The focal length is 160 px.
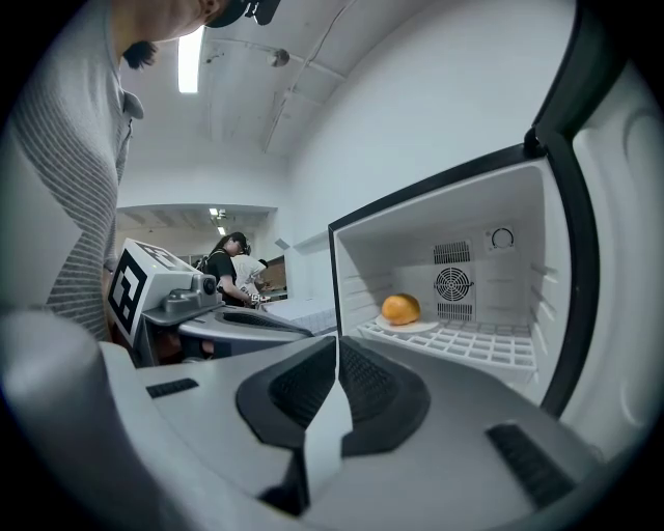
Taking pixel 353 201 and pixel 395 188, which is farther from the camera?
pixel 353 201

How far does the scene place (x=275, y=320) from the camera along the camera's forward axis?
0.148 m

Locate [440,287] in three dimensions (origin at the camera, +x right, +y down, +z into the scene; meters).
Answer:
(0.266, 0.067, 0.353)

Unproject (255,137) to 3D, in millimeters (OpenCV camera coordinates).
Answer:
(-1381, -2151, 2137)

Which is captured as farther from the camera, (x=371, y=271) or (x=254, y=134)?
(x=254, y=134)

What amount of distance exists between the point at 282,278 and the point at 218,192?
1.862 meters

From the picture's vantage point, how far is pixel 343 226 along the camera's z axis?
13.41 inches

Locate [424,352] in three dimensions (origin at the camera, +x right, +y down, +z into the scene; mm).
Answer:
(156, 158, 230)

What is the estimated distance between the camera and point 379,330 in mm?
337

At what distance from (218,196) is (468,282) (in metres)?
2.816

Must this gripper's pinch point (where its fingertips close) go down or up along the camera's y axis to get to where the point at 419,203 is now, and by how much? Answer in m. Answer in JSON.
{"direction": "up", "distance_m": 0.136}

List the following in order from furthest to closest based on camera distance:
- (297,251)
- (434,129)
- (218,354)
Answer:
1. (297,251)
2. (434,129)
3. (218,354)

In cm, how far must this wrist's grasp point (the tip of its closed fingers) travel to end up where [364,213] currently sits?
23.5

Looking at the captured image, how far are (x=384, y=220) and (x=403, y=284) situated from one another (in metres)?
0.255

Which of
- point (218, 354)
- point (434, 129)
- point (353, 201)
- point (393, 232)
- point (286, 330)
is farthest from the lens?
point (353, 201)

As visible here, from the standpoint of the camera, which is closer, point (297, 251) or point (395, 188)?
point (395, 188)

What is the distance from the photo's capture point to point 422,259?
400 mm

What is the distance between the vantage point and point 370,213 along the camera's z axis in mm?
270

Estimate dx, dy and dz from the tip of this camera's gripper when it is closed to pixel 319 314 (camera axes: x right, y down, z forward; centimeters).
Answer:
(-13.4, 40.9, 120.3)

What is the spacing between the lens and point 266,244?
11.188ft

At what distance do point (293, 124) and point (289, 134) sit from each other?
0.199 meters

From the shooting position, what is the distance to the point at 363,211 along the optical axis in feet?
0.934

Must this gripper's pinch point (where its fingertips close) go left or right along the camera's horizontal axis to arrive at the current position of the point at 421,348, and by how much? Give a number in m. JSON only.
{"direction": "right", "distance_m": 0.158}

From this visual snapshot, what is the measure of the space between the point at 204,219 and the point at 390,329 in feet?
18.550

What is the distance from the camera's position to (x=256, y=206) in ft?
7.547

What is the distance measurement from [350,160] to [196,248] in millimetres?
5309

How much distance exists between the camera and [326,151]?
5.077 ft
